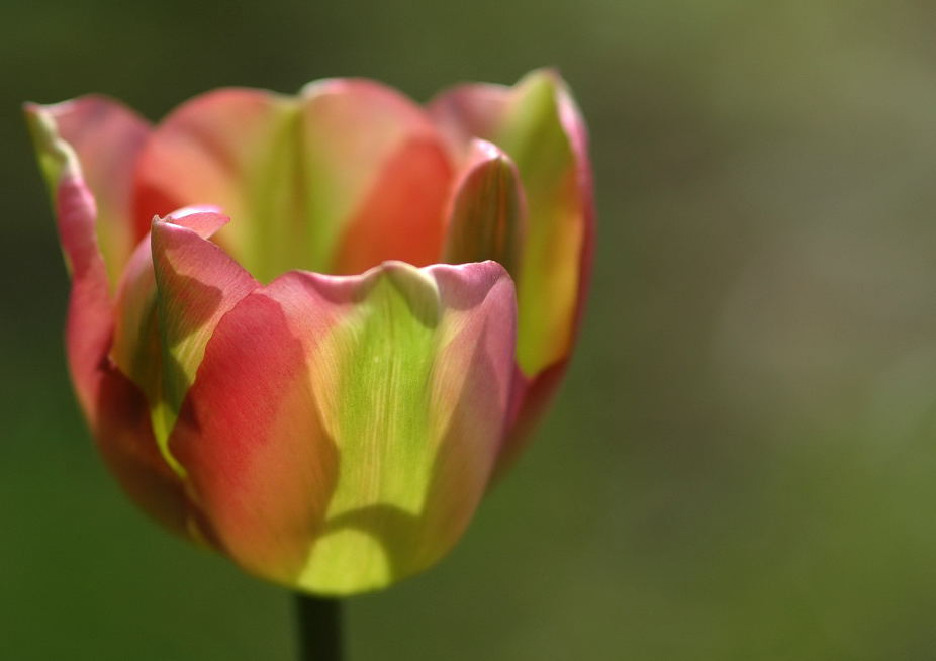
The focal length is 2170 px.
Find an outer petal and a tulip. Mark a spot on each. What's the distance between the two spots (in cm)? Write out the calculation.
Outer petal: pixel (96, 332), depth ≈ 24.3 cm
Tulip: pixel (321, 309), depth ≈ 23.3 cm
Difference in the image plane ≈ 2.6 cm
Depth difference = 24.3 - 23.3 = 1.0 cm
Straight-line distance = sqrt(difference in the image plane^2 + depth difference^2) = sqrt(2.6^2 + 1.0^2) = 2.8 cm
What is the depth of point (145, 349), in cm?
24.3
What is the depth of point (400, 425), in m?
0.239
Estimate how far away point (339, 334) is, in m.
0.235
